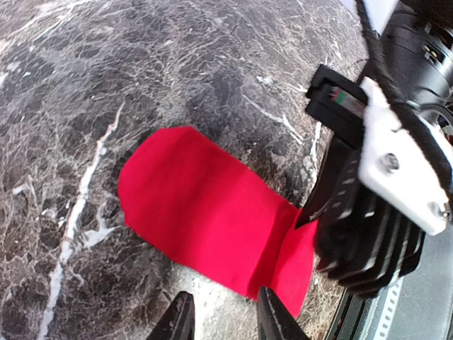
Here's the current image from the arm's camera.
<question>Looking at the image, is the red fabric at (192, 200) situated on the gripper's left or right?</question>
<answer>left</answer>
<question>How far forward along the gripper's axis does the red fabric at (192, 200) sit relative to the gripper's fingertips in centimeters?</question>
<answer>6.7</answer>
